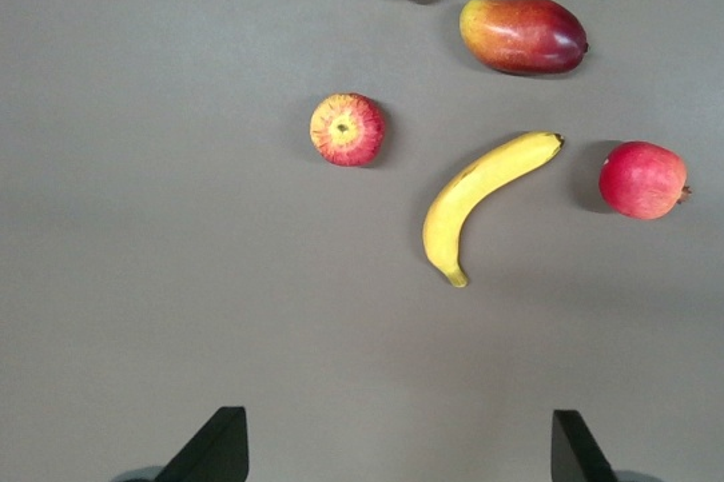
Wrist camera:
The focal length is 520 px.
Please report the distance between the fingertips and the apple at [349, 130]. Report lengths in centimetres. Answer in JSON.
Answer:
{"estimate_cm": 37}
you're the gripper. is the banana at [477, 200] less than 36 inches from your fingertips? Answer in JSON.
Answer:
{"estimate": true}
